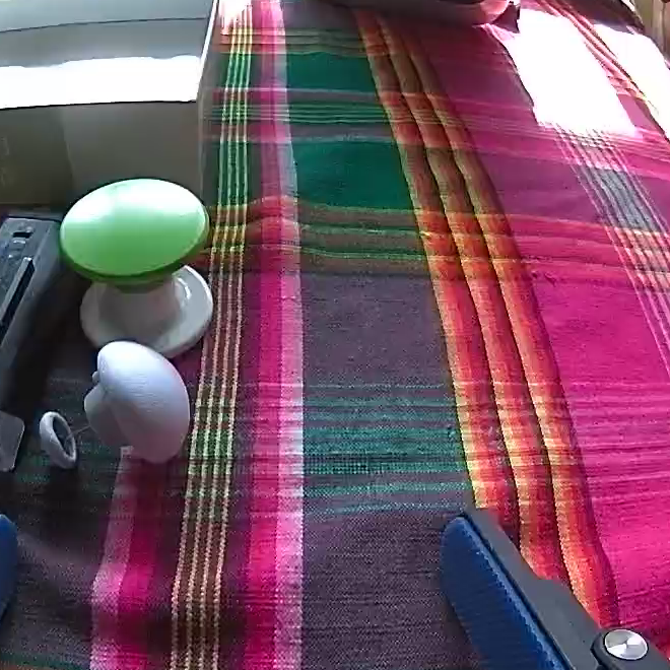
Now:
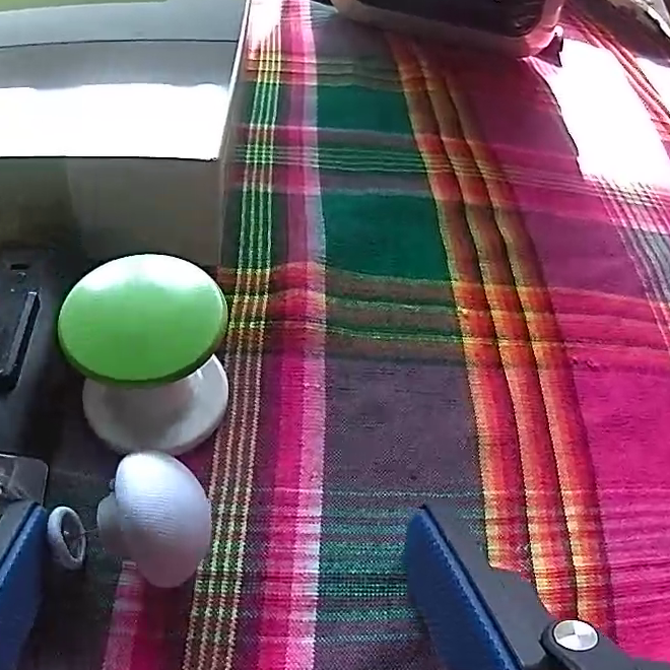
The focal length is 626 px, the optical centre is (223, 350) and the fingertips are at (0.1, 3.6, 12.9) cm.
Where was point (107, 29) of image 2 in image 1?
[88, 13]
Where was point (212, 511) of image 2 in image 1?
[201, 404]
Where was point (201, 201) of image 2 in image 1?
[183, 141]
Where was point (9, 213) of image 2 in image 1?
[8, 164]
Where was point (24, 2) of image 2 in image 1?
out of view
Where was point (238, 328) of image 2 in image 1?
[219, 252]
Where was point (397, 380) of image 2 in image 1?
[367, 291]
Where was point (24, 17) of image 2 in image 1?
[11, 4]
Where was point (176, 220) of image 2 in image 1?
[160, 159]
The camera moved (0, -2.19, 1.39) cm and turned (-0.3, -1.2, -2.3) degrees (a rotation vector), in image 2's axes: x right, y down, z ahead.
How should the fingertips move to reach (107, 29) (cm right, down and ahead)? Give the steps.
Match in image 1: (88, 13)
Lens distortion: too large to triangulate
Depth by eye ≈ 25.1 cm
Right of the camera ≈ -5.2 cm
Down from the camera ≈ -14.4 cm
From the fingertips = (right, down, depth) - fingertips = (-5.2, -14.4, 25.1) - (0.1, 3.6, 12.9) = (-5.3, -18.0, 12.2) cm
Between the fingers? no
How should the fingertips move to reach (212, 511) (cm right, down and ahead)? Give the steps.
Match in image 1: (201, 404)
Lens distortion: small
Without the rotation = (201, 404) rotated by (0.3, 1.2, 2.3) degrees = (212, 400)
Parallax in y = 400 - 511 = -111 px
Pixels from centre = 400 - 350 = 50 px
Depth = (focal length × move down - pixels from centre × move ahead) / parallax = (626 × (-2.19) - 50 × 1.39) / (-111) = (-1370.94 - 69.5) / (-111) = -1440.44 / (-111) = 13.0 cm
Right of the camera = (x - centre x) × depth / focal length = (212 - 223) × 13.0 / 626 = -0.2 cm
Down from the camera = (y - centre y) × depth / focal length = (511 - 350) × 13.0 / 626 = 3.3 cm
From the fingertips = (right, down, depth) - fingertips = (-0.2, 3.3, 13.0) - (0.1, 3.6, 12.9) = (-0.3, -0.3, 0.1) cm
Between the fingers? yes
